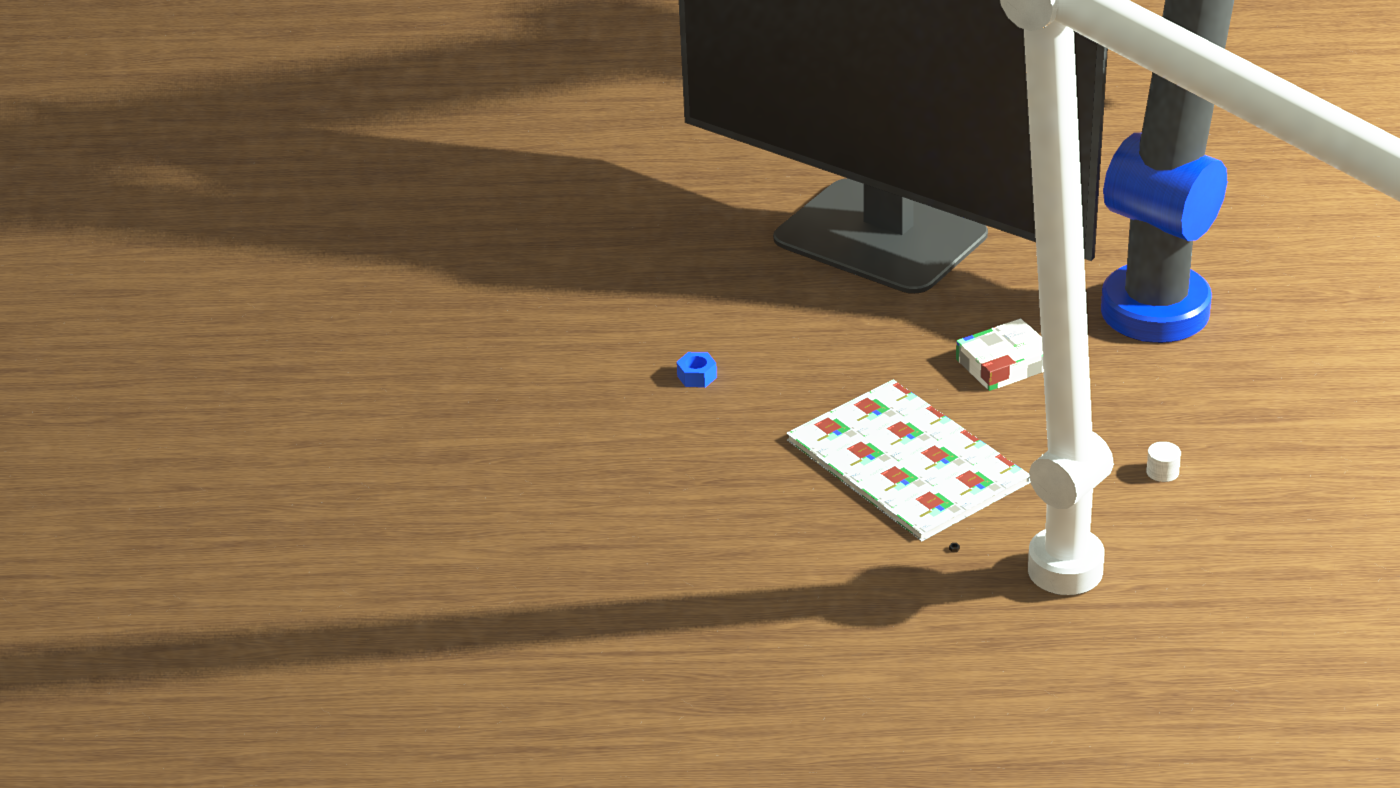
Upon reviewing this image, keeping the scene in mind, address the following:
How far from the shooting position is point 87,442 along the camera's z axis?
2.857 m

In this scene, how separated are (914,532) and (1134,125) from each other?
2.843 ft

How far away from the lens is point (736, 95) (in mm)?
3141

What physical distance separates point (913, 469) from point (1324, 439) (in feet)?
1.457

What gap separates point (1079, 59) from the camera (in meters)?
2.803

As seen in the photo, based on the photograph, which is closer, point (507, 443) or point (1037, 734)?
point (1037, 734)

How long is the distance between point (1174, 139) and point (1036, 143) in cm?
52.4

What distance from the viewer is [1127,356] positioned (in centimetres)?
291.1

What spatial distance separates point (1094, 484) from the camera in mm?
2528

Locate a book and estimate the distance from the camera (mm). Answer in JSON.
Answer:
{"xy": [908, 459], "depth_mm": 2760}

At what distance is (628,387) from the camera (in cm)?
290.0

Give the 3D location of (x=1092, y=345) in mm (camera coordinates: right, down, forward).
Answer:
(443, -55, 2930)

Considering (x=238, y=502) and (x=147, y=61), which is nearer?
(x=238, y=502)

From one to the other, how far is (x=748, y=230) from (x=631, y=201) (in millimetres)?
162

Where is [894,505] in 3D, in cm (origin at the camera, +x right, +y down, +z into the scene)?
(20.2, 11.6, 269.9)

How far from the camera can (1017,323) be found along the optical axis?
2.924 m

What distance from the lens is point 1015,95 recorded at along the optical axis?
2881 mm

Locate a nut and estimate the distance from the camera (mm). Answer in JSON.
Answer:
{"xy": [696, 369], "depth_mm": 2888}

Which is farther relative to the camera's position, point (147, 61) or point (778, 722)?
point (147, 61)
